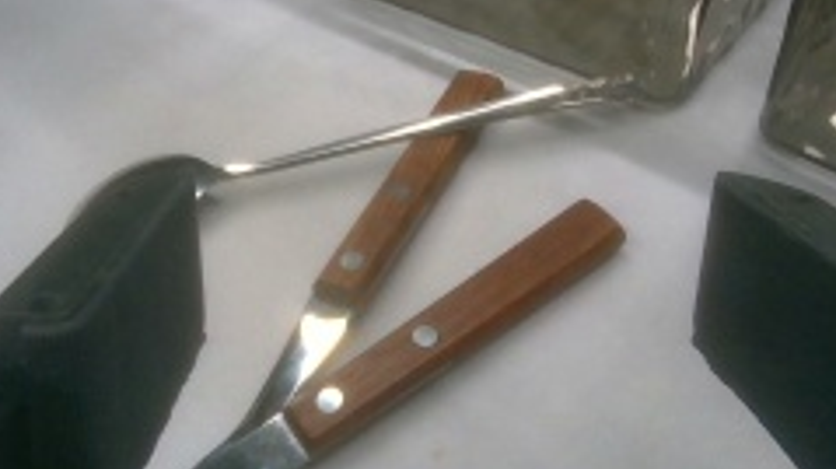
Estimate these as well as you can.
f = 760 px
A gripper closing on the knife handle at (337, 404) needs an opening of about 1.3 centimeters.
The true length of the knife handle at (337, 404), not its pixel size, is 9.6 centimeters.
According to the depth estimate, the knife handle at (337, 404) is 17.0 centimeters from the camera.
